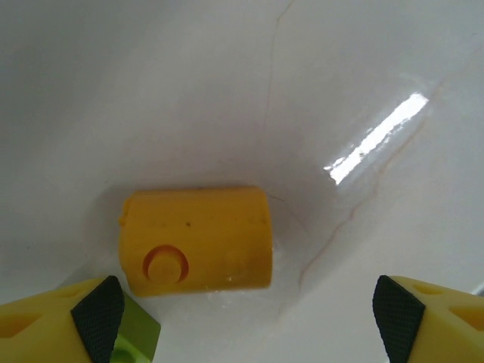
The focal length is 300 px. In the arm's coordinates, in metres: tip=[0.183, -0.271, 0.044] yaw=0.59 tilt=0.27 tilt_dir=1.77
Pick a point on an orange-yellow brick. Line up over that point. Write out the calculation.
Orange-yellow brick: pixel (195, 240)
Going straight down, the gripper lands at: (247, 291)
Offset right in the image ≈ -0.015 m
Offset up in the image ≈ 0.019 m
Image right, in the arm's axes = (cos(yaw), sin(yaw)) = (cos(0.59), sin(0.59)) = (0.831, 0.556)
Image up, in the arm's axes = (-sin(yaw), cos(yaw)) = (-0.556, 0.831)
Move = offset right × image right + offset up × image up = -0.015 × (0.831, 0.556) + 0.019 × (-0.556, 0.831) = (-0.023, 0.007) m
New position = tip + move = (0.183, -0.271) + (-0.023, 0.007) = (0.160, -0.264) m
Length of the move = √((-0.023)² + 0.007²) = 0.024 m
Lined up to begin with (within 0.02 m)? 0.024 ≥ 0.02, so no
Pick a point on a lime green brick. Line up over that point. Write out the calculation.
Lime green brick: pixel (134, 336)
Going straight down, the gripper lands at: (247, 291)
Offset right in the image ≈ -0.041 m
Offset up in the image ≈ -0.025 m
Image right, in the arm's axes = (cos(yaw), sin(yaw)) = (cos(0.59), sin(0.59)) = (0.831, 0.556)
Image up, in the arm's axes = (-sin(yaw), cos(yaw)) = (-0.556, 0.831)
Move = offset right × image right + offset up × image up = -0.041 × (0.831, 0.556) + (-0.025) × (-0.556, 0.831) = (-0.020, -0.044) m
New position = tip + move = (0.183, -0.271) + (-0.020, -0.044) = (0.163, -0.315) m
Length of the move = √((-0.020)² + (-0.044)²) = 0.048 m
Lined up to begin with (within 0.02 m)? 0.048 ≥ 0.02, so no
